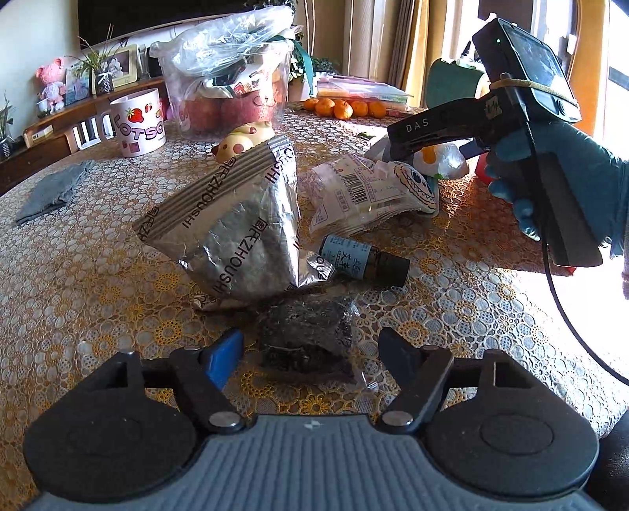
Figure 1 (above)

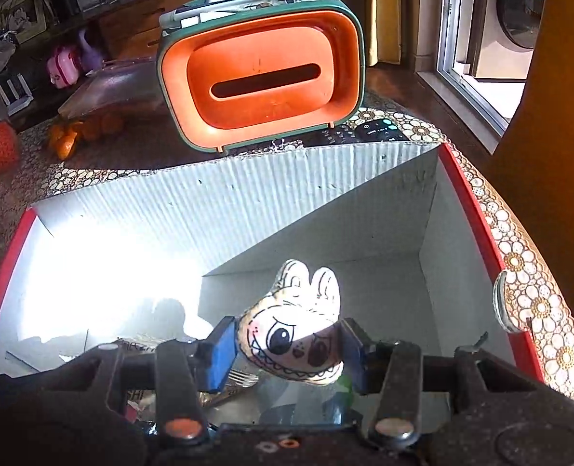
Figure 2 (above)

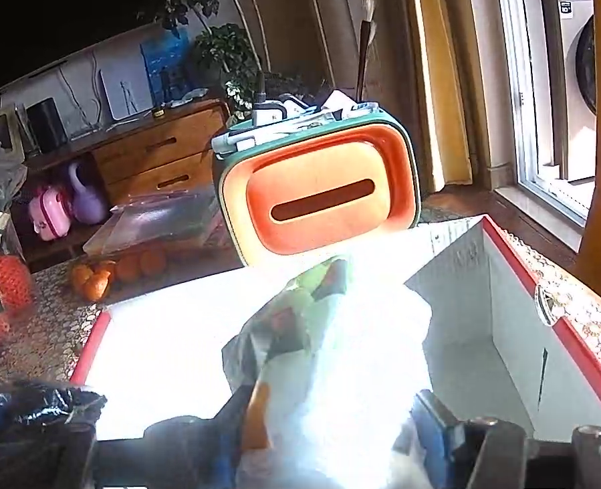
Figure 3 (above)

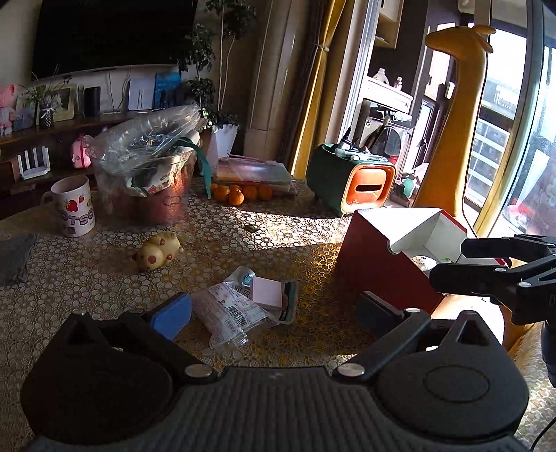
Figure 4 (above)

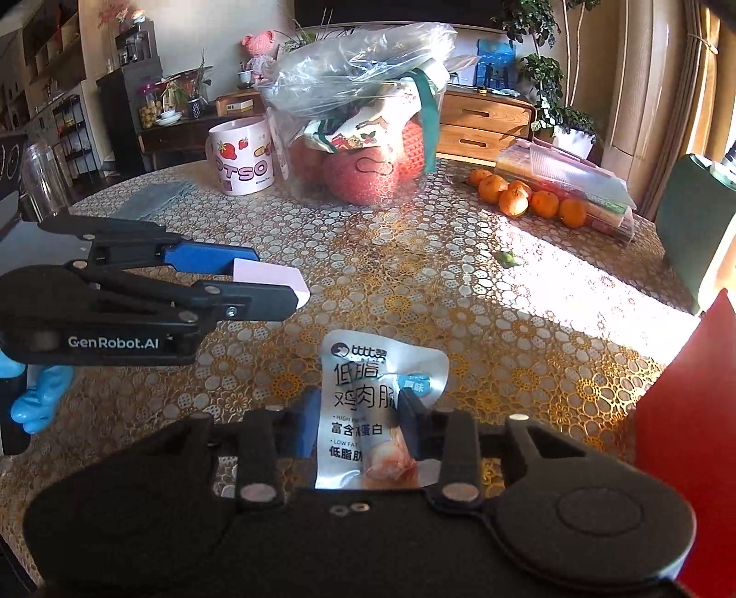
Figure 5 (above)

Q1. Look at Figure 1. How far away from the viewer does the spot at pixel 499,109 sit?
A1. Its depth is about 14.7 cm.

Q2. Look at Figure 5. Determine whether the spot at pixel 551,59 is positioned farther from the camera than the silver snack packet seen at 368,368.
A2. yes

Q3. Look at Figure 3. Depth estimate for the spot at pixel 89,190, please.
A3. It's 178.9 cm away.

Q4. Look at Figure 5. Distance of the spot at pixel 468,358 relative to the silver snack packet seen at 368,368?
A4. They're about 10.2 cm apart.

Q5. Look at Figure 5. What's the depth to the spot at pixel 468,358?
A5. About 22.0 cm.

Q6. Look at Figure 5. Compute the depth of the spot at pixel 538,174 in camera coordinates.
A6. Estimated at 35.8 cm.

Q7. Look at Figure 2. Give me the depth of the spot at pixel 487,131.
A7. 110.2 cm from the camera.

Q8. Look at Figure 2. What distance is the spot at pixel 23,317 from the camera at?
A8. Roughly 18.1 cm.

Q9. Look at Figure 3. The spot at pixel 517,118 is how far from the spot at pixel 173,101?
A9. Approximately 127.7 cm.

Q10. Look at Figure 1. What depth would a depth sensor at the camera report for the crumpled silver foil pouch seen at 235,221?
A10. Estimated at 14.6 cm.

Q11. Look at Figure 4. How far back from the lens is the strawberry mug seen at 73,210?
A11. Roughly 36.2 cm.

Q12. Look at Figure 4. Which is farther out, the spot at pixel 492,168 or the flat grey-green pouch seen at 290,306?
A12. The farther one is the spot at pixel 492,168.

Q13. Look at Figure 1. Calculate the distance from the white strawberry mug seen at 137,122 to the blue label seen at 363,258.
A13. Roughly 38.8 cm.

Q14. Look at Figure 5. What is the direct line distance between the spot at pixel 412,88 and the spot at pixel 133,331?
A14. They're about 33.6 cm apart.

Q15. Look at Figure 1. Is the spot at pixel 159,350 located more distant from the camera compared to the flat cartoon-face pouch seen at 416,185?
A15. no

